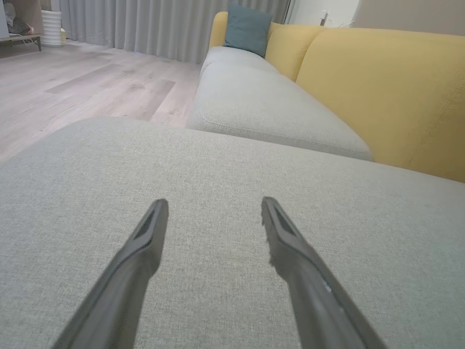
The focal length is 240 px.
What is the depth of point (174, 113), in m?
1.59
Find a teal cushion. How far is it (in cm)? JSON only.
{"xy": [249, 22], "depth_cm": 240.5}
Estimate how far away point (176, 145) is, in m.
0.39
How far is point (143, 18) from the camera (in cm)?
314.8
